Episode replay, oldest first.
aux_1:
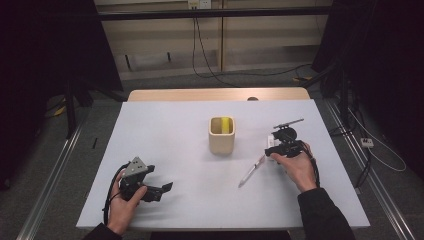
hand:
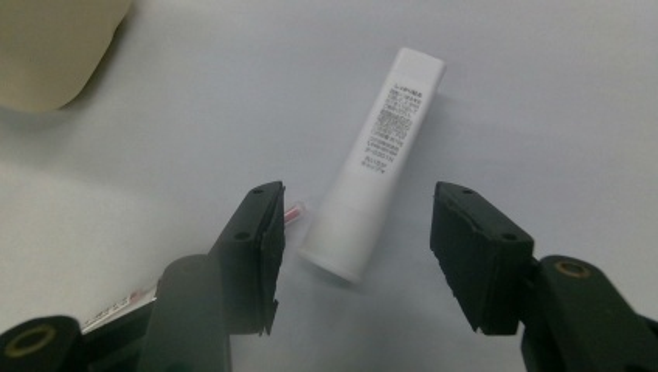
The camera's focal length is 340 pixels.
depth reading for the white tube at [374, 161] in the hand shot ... 11.9cm
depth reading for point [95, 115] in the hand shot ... 15.1cm
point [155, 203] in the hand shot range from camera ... 14.1cm
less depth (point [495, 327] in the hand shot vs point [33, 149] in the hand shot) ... point [495, 327] in the hand shot
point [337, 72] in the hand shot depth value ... 15.0cm
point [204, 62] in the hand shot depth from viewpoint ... 15.4cm
